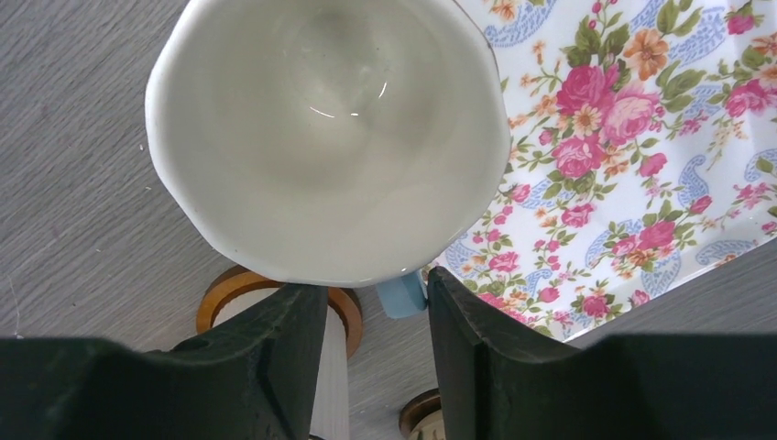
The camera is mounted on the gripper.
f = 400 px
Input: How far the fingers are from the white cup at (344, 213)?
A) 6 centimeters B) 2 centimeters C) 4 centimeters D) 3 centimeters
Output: C
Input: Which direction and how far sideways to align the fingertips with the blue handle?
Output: right 1 centimeter
